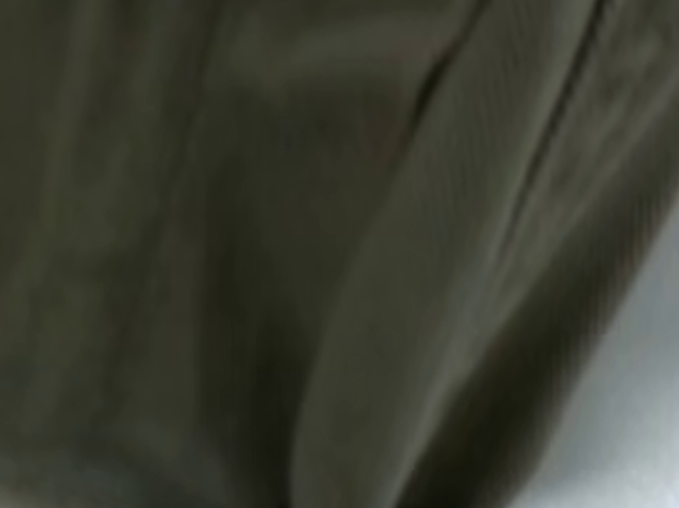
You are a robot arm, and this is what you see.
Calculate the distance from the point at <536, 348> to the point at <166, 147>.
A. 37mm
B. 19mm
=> A
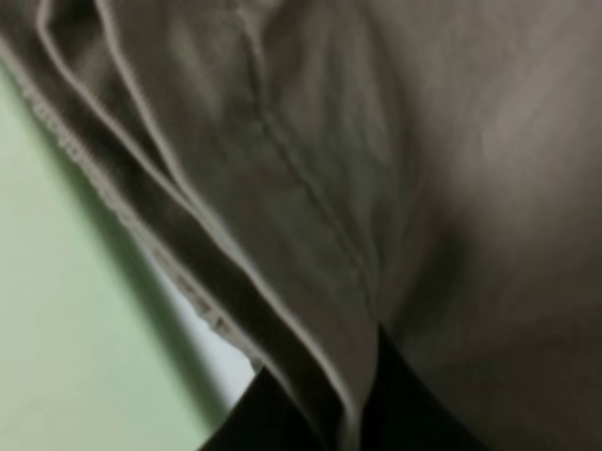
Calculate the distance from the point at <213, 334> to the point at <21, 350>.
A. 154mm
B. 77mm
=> B
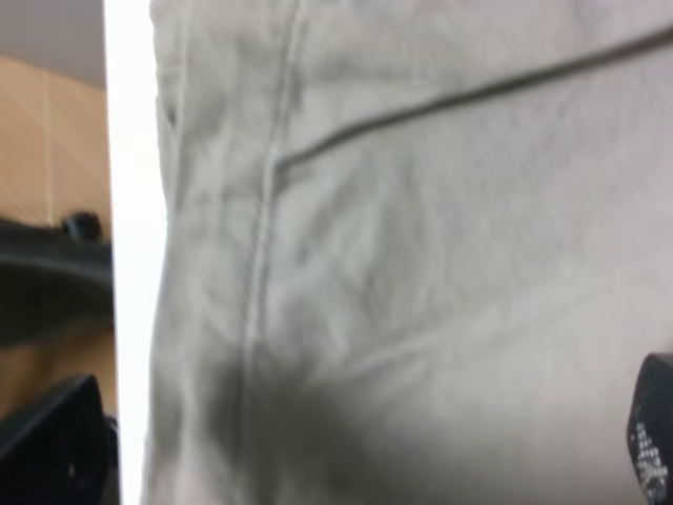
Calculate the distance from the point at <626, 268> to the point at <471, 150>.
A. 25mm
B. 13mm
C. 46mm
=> C
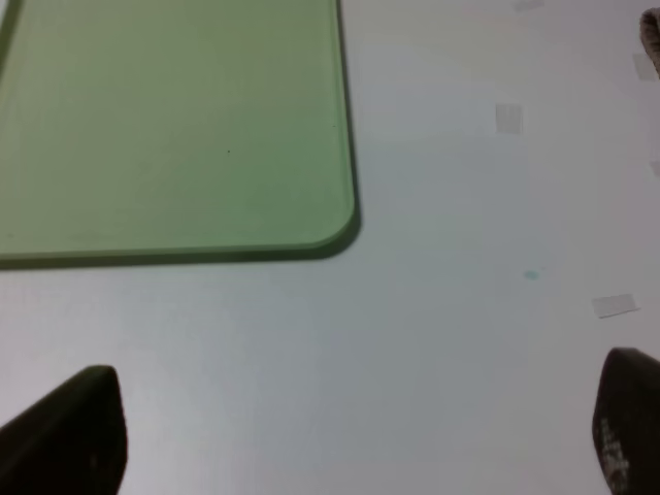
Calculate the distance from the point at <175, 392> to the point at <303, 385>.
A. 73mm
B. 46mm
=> A
